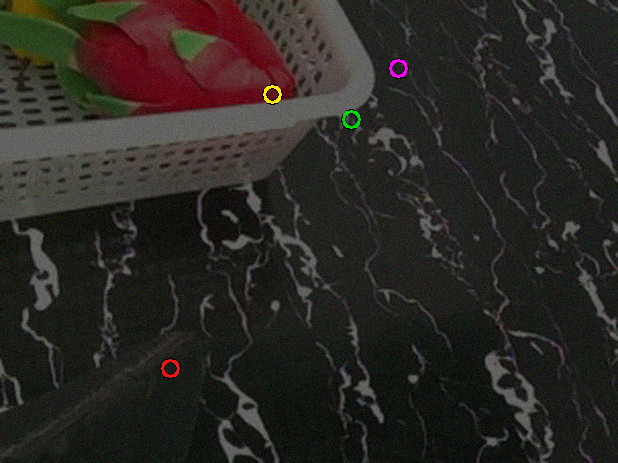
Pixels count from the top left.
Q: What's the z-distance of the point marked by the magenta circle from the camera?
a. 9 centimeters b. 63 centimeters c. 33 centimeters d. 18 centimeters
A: b
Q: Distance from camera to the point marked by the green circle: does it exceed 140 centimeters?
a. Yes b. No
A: b
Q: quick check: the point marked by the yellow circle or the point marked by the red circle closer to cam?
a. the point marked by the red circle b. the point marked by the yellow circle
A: a
